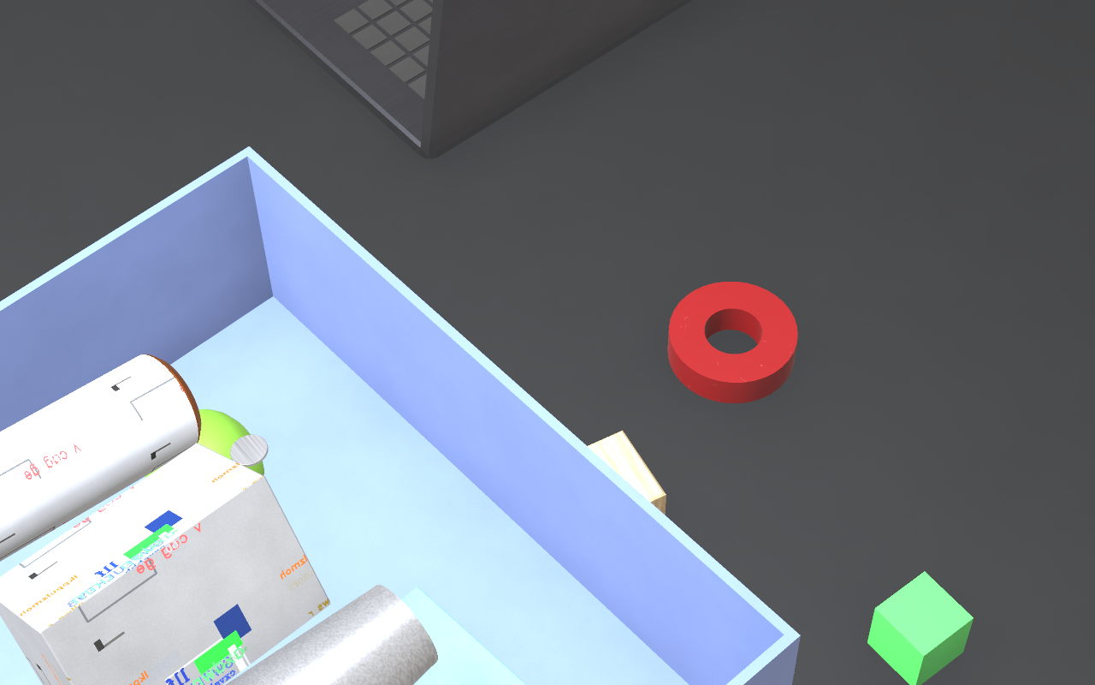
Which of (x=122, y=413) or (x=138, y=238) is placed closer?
(x=122, y=413)

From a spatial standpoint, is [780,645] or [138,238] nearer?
[780,645]

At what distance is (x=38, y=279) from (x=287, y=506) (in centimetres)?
17.6

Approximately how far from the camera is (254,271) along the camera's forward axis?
114.6 centimetres

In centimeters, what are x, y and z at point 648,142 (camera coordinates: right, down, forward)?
(6.1, -12.1, 124.7)

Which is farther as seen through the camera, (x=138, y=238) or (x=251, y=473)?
(x=138, y=238)

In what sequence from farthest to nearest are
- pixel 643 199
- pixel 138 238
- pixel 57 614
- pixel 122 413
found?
pixel 643 199 > pixel 138 238 > pixel 122 413 > pixel 57 614

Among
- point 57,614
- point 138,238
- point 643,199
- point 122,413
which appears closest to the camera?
point 57,614

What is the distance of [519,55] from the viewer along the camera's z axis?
1.21 meters

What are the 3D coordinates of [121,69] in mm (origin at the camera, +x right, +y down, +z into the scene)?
(-268, -171, 1290)

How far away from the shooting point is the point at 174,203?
1.06 m

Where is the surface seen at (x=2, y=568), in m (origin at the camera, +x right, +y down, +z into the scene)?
(-0.282, 0.117, 1.064)

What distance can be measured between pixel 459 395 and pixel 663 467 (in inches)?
5.14

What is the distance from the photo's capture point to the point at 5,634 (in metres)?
1.04

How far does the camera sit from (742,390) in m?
1.12

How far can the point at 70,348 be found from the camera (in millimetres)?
1074

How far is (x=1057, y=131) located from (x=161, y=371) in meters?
0.58

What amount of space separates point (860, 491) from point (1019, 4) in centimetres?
39.8

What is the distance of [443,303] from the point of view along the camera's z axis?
1172mm

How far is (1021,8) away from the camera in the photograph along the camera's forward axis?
4.316 ft

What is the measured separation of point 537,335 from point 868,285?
0.19 m

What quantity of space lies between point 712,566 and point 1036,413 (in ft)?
0.93

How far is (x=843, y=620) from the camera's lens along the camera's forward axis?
1.04 m
